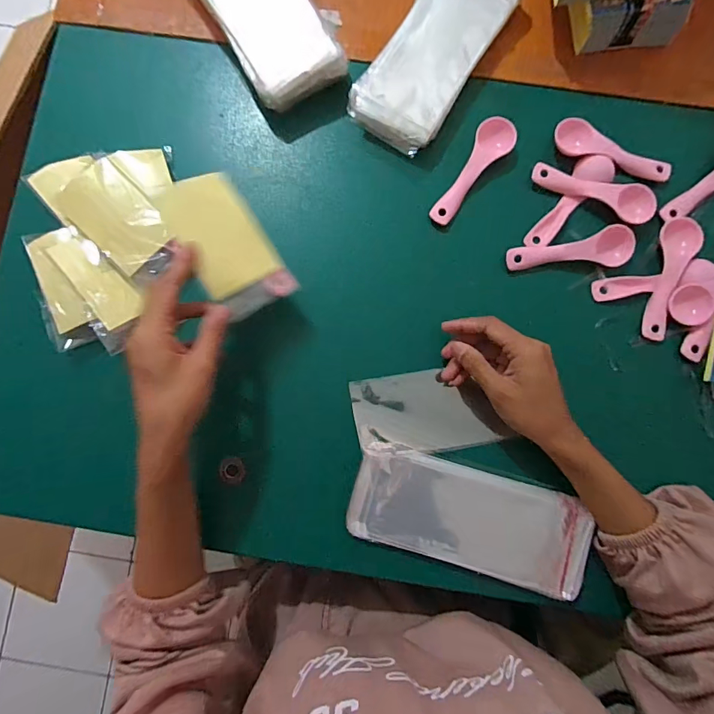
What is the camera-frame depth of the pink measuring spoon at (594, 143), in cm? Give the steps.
Edges: (554, 131), (671, 167)
Physical size parallel to the image plane ≈ 11.7 cm
Size in pixels = √((671 - 554)² + (167 - 131)²) = 122 px
Focal length ≈ 420 px
Depth = focal length · physical size / size in pixels = 420 · 11.7 / 122 = 40.3 cm
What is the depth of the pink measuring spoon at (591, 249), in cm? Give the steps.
Edges: (508, 250), (636, 245)
Physical size parallel to the image plane ≈ 11.6 cm
Size in pixels = √((636 - 508)² + (250 - 245)²) = 128 px
Depth = focal length · physical size / size in pixels = 420 · 11.6 / 128 = 38.1 cm
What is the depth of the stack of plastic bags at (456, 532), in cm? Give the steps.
Edges: (354, 483), (588, 555)
Physical size parallel to the image plane ≈ 20.7 cm
Size in pixels = √((588 - 354)² + (555 - 483)²) = 245 px
Depth = focal length · physical size / size in pixels = 420 · 20.7 / 245 = 35.5 cm
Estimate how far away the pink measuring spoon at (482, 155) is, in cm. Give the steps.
Edges: (508, 119), (437, 225)
Physical size parallel to the image plane ≈ 12.2 cm
Size in pixels = √((508 - 437)² + (225 - 119)²) = 128 px
Depth = focal length · physical size / size in pixels = 420 · 12.2 / 128 = 40.0 cm
